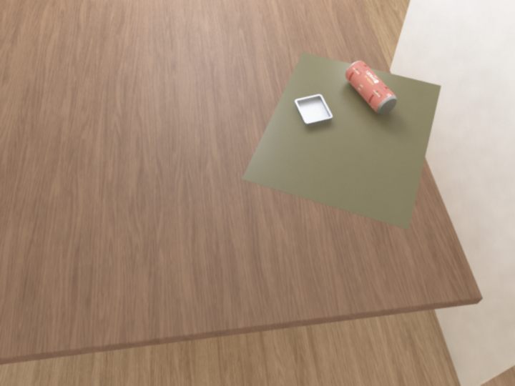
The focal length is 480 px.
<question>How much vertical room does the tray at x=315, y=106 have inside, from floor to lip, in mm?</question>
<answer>11</answer>
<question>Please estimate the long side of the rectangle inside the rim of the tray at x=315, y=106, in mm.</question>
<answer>68</answer>
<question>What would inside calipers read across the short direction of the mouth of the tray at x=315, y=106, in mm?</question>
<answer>57</answer>
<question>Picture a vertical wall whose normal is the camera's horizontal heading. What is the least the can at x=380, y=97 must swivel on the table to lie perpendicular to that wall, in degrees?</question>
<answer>27</answer>
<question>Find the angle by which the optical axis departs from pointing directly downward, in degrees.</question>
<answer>34</answer>
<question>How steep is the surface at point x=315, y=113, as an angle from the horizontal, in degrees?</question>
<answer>0</answer>
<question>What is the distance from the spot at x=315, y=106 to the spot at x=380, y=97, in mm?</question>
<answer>142</answer>
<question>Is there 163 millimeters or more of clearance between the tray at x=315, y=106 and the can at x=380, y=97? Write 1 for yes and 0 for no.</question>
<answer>0</answer>
